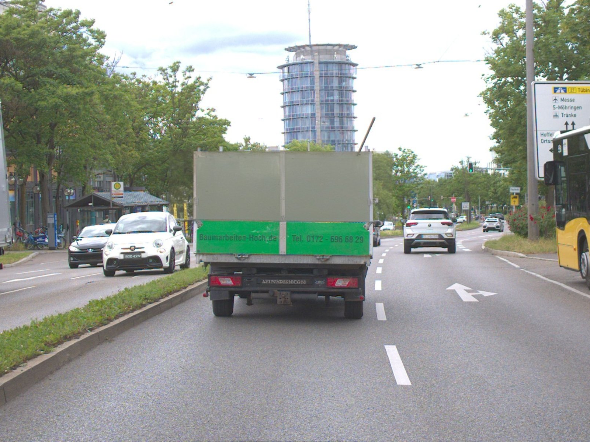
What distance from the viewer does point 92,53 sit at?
62.3 meters

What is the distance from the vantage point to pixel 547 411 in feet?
30.9

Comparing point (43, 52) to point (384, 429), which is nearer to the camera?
point (384, 429)

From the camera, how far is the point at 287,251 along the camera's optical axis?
1477 centimetres

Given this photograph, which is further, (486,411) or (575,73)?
(575,73)

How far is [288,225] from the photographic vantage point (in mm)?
14782

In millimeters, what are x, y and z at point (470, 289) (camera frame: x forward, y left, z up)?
(23226, -3219, -1244)

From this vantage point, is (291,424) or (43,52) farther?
(43,52)

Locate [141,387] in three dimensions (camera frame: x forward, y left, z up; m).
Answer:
(10.41, 1.27, -1.36)

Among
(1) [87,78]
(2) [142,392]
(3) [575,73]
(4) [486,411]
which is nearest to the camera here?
(4) [486,411]

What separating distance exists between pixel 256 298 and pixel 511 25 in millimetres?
34435

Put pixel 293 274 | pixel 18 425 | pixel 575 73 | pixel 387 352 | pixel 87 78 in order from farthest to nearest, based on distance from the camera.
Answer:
pixel 87 78, pixel 575 73, pixel 293 274, pixel 387 352, pixel 18 425

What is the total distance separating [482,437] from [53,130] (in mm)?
58028

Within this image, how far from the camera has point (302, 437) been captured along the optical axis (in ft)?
27.2

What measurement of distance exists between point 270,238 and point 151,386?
459cm

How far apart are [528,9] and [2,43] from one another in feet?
78.9

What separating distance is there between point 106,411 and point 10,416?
70 cm

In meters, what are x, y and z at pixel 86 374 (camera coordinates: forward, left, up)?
(11.11, 1.84, -1.34)

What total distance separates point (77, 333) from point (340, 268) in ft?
11.7

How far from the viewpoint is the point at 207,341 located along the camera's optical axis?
13.9 m

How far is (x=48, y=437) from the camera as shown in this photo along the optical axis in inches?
320

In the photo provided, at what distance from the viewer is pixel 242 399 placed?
9840 mm

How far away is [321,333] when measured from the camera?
14854mm
